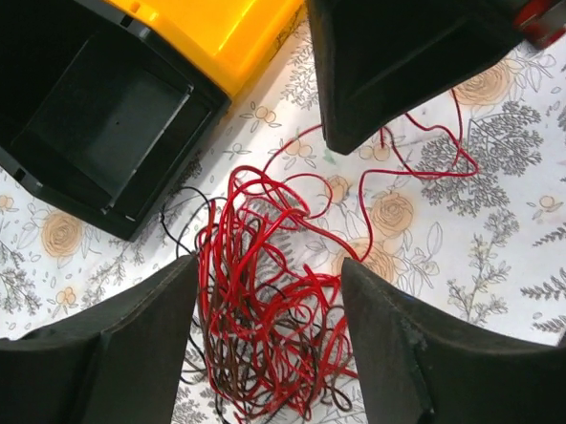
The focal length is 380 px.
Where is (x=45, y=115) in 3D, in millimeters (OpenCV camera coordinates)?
(-206, -84, 318)

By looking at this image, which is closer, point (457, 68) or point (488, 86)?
point (457, 68)

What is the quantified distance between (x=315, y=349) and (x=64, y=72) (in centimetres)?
30.9

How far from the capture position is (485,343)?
0.067 meters

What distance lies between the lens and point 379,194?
0.249 metres

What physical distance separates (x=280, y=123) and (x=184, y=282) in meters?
0.173

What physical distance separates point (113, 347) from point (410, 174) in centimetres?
21.6

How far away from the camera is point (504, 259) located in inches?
8.88

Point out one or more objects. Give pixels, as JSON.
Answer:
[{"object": "cables", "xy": [266, 294]}]

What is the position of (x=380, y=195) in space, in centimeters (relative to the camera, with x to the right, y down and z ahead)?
(6.4, -1.1, 24.8)

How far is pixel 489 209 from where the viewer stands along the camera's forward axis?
0.233 meters

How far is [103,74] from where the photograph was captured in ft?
1.027

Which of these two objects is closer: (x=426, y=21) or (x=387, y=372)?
(x=387, y=372)

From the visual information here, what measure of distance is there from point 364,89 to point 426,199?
122 mm

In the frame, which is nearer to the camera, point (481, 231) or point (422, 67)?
point (422, 67)

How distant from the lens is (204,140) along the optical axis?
10.06 inches

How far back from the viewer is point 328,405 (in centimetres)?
23.0

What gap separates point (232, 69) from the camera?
245mm
